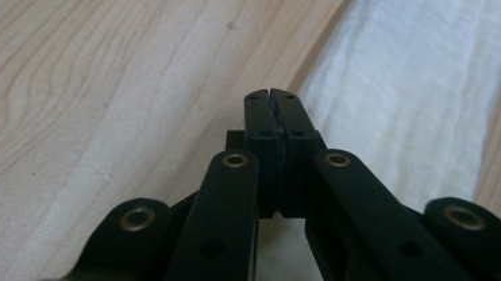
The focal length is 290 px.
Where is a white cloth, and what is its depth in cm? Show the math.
Position in the image: (399, 93)
Opposite edges: (331, 38), (497, 90)
Span in pixels = sqrt((497 - 331)^2 + (90 - 38)^2) = 174 px
Actual span ≈ 8.0 cm
Depth = focal length * actual span / span in pixels = 290 * 8.0 / 174 = 13.3 cm
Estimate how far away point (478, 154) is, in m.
0.123
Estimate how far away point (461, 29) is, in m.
0.142
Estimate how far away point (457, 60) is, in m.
0.136
